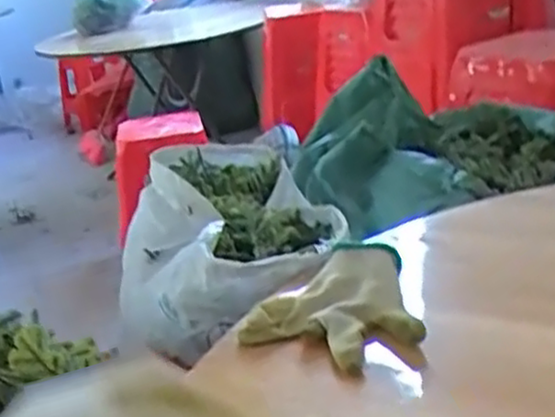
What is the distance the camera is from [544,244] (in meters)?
0.78

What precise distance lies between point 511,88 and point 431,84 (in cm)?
47.9

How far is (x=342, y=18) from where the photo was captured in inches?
100.03

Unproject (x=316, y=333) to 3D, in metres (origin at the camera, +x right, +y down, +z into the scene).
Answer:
(0.032, 0.105, 0.615)

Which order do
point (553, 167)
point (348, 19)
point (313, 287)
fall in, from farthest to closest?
point (348, 19)
point (553, 167)
point (313, 287)

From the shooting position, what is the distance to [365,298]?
0.65m

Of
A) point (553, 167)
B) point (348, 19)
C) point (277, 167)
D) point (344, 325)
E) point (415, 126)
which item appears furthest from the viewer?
point (348, 19)

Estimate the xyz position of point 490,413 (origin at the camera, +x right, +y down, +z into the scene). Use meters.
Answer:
(0.146, 0.142, 0.520)

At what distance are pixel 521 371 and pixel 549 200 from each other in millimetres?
359

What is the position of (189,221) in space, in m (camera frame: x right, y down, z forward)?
(-0.108, 0.016, 0.891)

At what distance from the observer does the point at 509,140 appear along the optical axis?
1.37 m

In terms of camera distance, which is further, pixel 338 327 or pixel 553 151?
pixel 553 151

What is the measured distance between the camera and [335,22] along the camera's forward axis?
261.0cm

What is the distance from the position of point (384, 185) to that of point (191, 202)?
16.36 inches

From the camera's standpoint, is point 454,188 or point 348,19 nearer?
point 454,188

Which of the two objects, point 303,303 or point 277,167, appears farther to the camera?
point 277,167

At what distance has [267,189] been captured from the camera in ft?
3.35

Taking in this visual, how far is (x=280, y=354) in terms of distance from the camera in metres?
0.62

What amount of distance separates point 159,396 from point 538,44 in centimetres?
173.6

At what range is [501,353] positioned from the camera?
0.59m

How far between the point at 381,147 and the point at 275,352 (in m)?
0.62

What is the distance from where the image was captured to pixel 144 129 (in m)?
2.42

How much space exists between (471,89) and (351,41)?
0.94 meters
